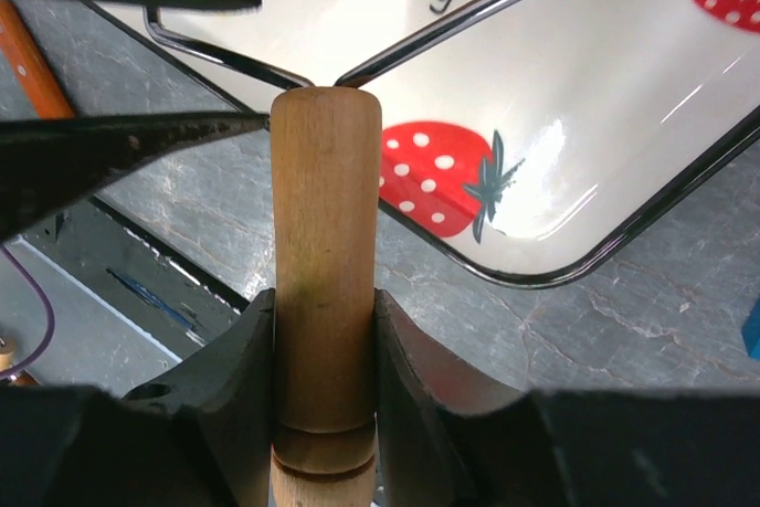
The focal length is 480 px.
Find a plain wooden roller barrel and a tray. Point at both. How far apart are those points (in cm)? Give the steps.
Plain wooden roller barrel: at (325, 117), depth ~ 10.8 cm
Tray: at (562, 119), depth ~ 21.0 cm
Difference in the image plane ~ 10.7 cm
Depth difference = 21.0 - 10.8 = 10.2 cm
Distance = sqrt(difference in the image plane**2 + depth difference**2) = sqrt(10.7**2 + 10.2**2) = 14.8 cm
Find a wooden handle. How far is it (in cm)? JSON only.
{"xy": [3, 20], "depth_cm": 32.2}
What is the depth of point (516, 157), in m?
0.227
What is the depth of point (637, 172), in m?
0.206
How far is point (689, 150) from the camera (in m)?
0.193
